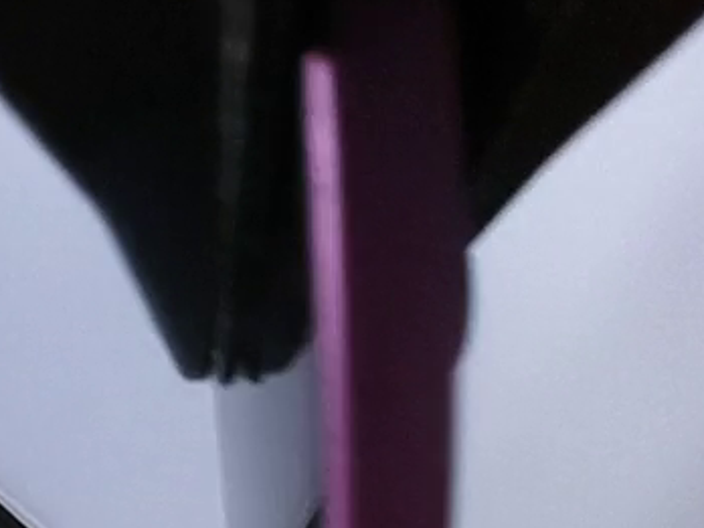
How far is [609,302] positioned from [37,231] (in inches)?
20.46

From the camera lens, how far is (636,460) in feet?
1.67

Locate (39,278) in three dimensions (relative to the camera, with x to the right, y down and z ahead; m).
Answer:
(-0.306, 0.010, 0.636)

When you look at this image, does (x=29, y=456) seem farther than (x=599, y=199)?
Yes

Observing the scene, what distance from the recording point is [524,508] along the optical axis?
0.54 metres

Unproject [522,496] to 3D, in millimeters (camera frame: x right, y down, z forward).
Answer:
(143, 187, 535)

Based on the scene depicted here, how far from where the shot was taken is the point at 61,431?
2.133 ft

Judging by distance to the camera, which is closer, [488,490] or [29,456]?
[488,490]

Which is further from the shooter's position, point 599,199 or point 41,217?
point 41,217

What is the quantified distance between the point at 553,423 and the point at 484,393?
0.199ft

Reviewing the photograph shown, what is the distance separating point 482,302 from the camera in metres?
0.53

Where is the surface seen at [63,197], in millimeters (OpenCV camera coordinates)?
(-270, -67, 616)

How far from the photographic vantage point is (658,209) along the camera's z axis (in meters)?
0.49

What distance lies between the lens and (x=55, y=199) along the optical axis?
619 mm

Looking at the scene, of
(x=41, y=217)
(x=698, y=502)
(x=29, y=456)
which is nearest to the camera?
(x=698, y=502)

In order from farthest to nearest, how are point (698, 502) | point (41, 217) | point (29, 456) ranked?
point (29, 456), point (41, 217), point (698, 502)

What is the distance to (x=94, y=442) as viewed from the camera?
2.099 feet

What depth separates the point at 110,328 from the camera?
2.019 feet

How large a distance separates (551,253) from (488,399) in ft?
0.41

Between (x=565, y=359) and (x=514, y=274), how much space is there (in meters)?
0.08

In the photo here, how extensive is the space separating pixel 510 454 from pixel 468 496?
0.172 feet

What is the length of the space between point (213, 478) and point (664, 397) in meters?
0.40

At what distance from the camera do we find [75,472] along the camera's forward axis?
65.1 centimetres
